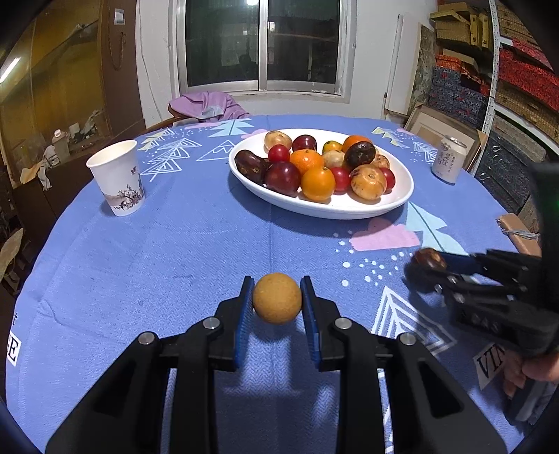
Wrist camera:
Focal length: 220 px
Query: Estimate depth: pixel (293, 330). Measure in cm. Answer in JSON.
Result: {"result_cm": 14}
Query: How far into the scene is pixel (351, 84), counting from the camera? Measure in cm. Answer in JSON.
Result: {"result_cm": 114}
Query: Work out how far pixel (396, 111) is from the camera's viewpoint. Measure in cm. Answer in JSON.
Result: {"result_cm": 123}
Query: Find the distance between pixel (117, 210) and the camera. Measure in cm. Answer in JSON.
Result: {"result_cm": 22}
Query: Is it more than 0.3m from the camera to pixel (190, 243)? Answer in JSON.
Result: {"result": false}
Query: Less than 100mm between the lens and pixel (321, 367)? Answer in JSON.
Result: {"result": true}
